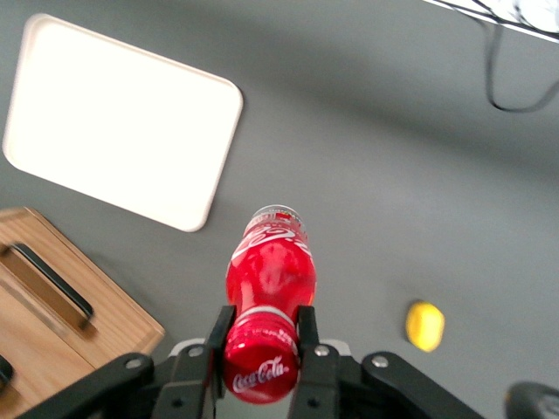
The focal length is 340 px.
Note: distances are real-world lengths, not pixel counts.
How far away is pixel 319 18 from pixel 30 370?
0.636m

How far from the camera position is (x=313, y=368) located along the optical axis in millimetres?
98

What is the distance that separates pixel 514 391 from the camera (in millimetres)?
341

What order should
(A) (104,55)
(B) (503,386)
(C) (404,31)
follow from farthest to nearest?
(B) (503,386), (A) (104,55), (C) (404,31)

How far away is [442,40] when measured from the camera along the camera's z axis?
52.8 cm

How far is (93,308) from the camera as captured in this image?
0.514 m

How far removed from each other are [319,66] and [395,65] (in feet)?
0.399

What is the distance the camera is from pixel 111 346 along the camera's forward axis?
1.708 feet

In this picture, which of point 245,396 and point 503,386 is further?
point 503,386

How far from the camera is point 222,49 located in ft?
1.807

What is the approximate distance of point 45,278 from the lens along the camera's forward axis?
0.504 metres

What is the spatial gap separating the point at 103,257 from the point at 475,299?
680 mm

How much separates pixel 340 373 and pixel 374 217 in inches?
19.73

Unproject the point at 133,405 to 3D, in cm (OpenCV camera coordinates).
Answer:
(-4.4, 5.7, 9.7)

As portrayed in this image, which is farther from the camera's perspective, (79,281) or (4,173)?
(4,173)

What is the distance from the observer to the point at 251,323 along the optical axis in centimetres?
12.2

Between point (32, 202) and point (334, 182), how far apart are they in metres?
0.555

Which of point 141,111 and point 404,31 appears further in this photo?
point 141,111

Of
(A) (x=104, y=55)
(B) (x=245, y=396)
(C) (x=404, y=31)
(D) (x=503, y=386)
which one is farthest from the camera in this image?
(D) (x=503, y=386)

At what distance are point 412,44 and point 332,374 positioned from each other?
1.865 feet

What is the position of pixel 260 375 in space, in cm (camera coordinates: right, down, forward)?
(-0.8, 5.6, 11.3)

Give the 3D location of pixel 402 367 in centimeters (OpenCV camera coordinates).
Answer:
(3.5, 4.6, 9.8)

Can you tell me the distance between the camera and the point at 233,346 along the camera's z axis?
11.6 centimetres
